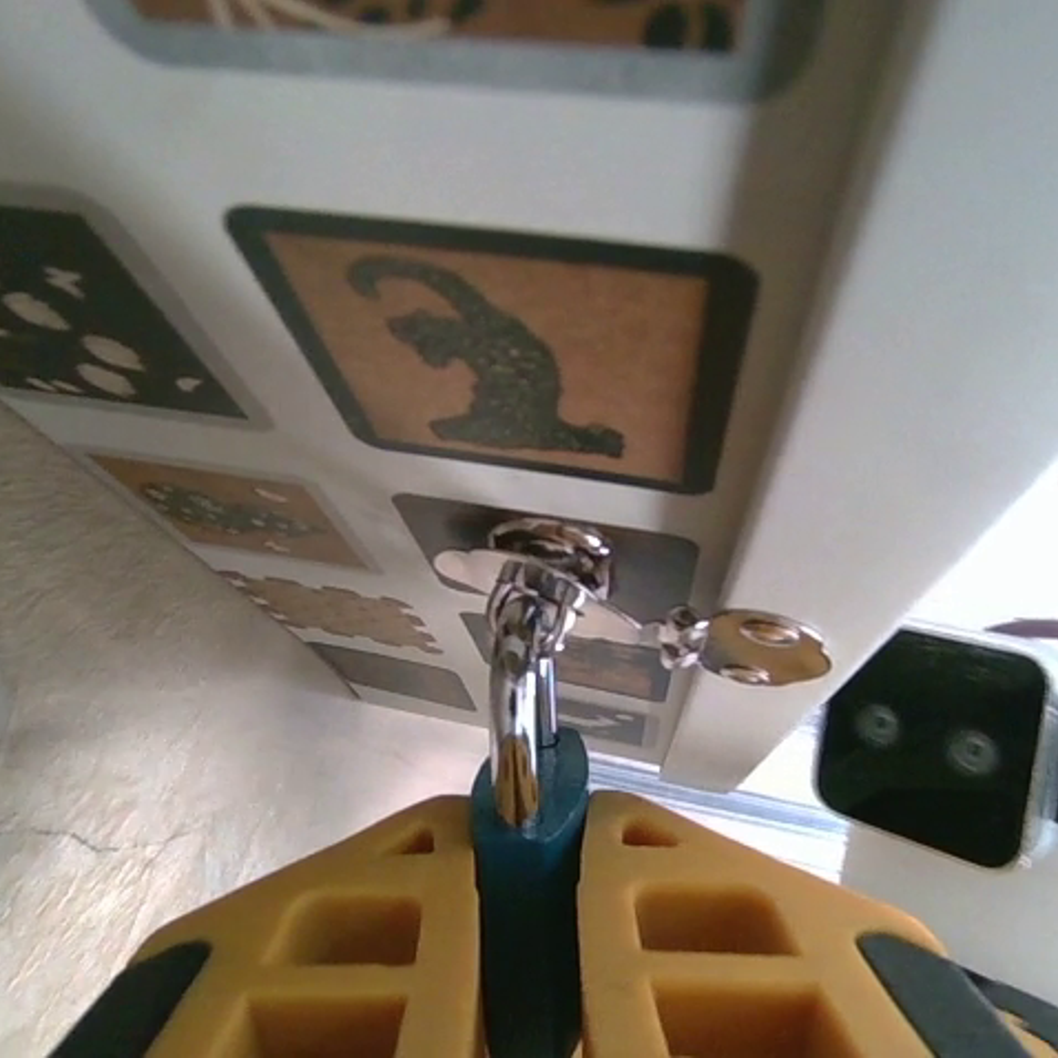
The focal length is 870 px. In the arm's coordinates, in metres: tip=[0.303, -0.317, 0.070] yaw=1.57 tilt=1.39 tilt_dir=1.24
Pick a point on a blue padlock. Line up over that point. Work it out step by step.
Blue padlock: pixel (532, 926)
Where the gripper would land: (84, 748)
Offset right in the image: about -0.014 m (measured in the arm's xy plane; from this camera angle, the point appears right of the landing spot)
Offset up in the image: about 0.012 m (measured in the arm's xy plane; from this camera angle, the point appears below the landing spot)
Image right, in the arm's axes = (cos(yaw), sin(yaw)) = (cos(1.57), sin(1.57)) = (0.001, 1.000)
Image up, in the arm's axes = (-sin(yaw), cos(yaw)) = (-1.000, 0.001)
Move = offset right * image right + offset up * image up = -0.014 * (0.001, 1.000) + 0.012 * (-1.000, 0.001) = (-0.012, -0.014) m
Goal = tip + move = (0.303, -0.317) + (-0.012, -0.014) = (0.291, -0.331) m
Distance to move = sqrt((-0.012)^2 + (-0.014)^2) = 0.018 m
Lined up already (within 0.02 m)? 0.018 < 0.02, so yes
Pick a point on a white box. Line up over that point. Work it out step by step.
White box: pixel (859, 262)
Where the gripper would land: (84, 748)
Offset right in the image: about -0.001 m
Offset up in the image: about 0.070 m
Image right, in the arm's axes = (cos(yaw), sin(yaw)) = (cos(1.57), sin(1.57)) = (0.001, 1.000)
Image up, in the arm's axes = (-sin(yaw), cos(yaw)) = (-1.000, 0.001)
Move = offset right * image right + offset up * image up = -0.001 * (0.001, 1.000) + 0.070 * (-1.000, 0.001) = (-0.070, -0.001) m
Goal = tip + move = (0.303, -0.317) + (-0.070, -0.001) = (0.233, -0.318) m
Distance to move = sqrt((-0.070)^2 + (-0.001)^2) = 0.070 m
Lined up already (within 0.02 m)? 0.070 >= 0.02, so no
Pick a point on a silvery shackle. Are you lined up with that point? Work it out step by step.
Silvery shackle: pixel (514, 704)
Where the gripper would land: (84, 748)
Offset right in the image: about 0.001 m
Offset up in the image: about 0.024 m
Image right, in the arm's axes = (cos(yaw), sin(yaw)) = (cos(1.57), sin(1.57)) = (0.001, 1.000)
Image up, in the arm's axes = (-sin(yaw), cos(yaw)) = (-1.000, 0.001)
Move = offset right * image right + offset up * image up = 0.001 * (0.001, 1.000) + 0.024 * (-1.000, 0.001) = (-0.024, 0.001) m
Goal = tip + move = (0.303, -0.317) + (-0.024, 0.001) = (0.279, -0.316) m
Distance to move = sqrt((-0.024)^2 + 0.001^2) = 0.024 m
Lined up (within 0.02 m)? 0.024 >= 0.02, so no
